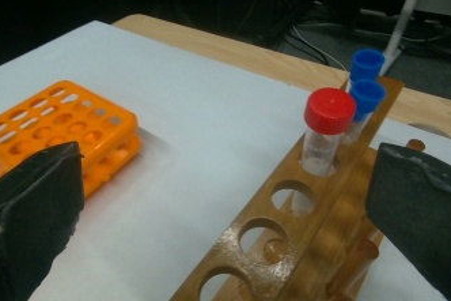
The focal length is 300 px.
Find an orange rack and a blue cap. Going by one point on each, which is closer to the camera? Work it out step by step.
Orange rack: pixel (65, 113), depth ≈ 28.3 cm
Blue cap: pixel (367, 91), depth ≈ 15.3 cm
Comparison: 15.3 < 28.3
Answer: blue cap
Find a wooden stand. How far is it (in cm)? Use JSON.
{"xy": [300, 256], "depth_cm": 13.1}
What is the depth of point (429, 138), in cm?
28.4
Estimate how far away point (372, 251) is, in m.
0.14
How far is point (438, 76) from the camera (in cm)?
135.4
